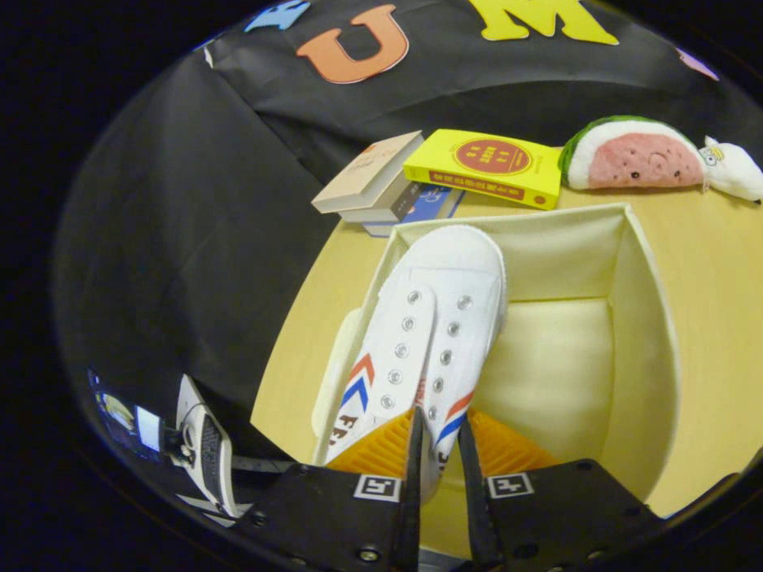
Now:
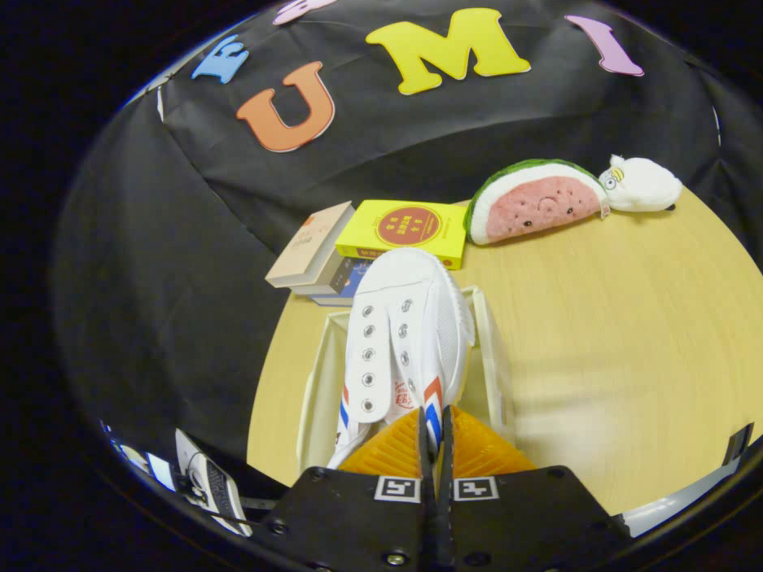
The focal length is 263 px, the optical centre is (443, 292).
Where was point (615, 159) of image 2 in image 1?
[709, 140]
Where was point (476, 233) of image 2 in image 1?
[576, 174]
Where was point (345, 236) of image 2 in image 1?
[416, 158]
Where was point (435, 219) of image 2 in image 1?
[524, 154]
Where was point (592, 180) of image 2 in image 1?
[695, 151]
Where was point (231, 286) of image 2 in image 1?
[270, 219]
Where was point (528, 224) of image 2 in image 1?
[635, 176]
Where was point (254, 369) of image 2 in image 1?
[282, 311]
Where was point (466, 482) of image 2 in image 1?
on the gripper
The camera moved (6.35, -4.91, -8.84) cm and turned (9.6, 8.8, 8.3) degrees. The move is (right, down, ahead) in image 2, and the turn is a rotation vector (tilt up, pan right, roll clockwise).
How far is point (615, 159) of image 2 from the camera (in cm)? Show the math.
In image 1: (709, 140)
Lens distortion: too large to triangulate
Depth ≈ 43.0 cm
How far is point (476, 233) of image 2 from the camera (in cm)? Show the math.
In image 1: (576, 174)
Lens distortion: too large to triangulate
Depth ≈ 49.3 cm
